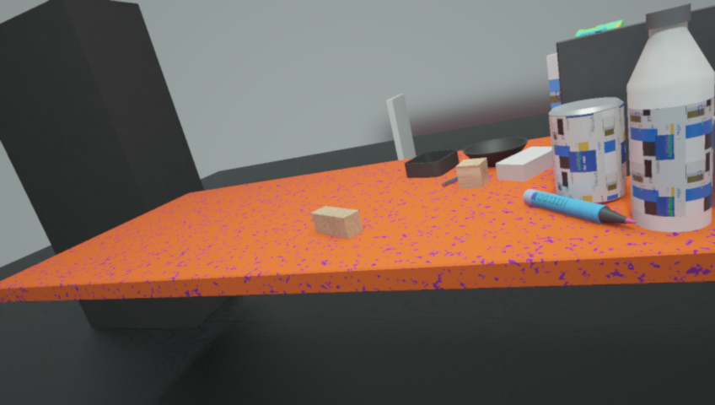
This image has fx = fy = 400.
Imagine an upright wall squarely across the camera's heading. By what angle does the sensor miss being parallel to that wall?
16 degrees

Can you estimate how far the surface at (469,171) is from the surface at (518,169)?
0.07 m

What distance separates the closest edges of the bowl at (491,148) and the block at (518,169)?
0.01 m

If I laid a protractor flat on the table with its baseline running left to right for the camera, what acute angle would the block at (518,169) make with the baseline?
35 degrees

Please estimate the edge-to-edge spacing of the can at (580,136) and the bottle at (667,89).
0.04 m

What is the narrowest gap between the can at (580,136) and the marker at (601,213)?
0.01 m

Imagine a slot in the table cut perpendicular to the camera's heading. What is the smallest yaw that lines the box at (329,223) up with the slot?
48 degrees

